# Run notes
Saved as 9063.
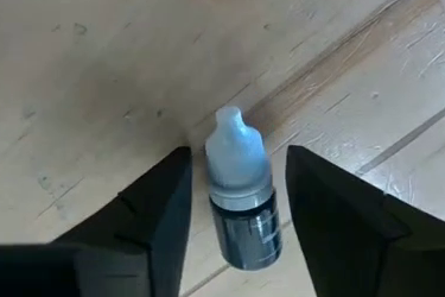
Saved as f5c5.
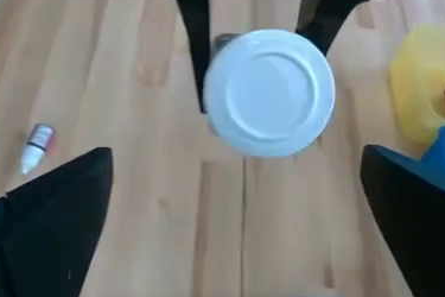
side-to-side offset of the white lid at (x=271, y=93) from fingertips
right by 1.0 cm

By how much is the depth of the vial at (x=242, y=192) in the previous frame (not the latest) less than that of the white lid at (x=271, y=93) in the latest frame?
3.0 cm

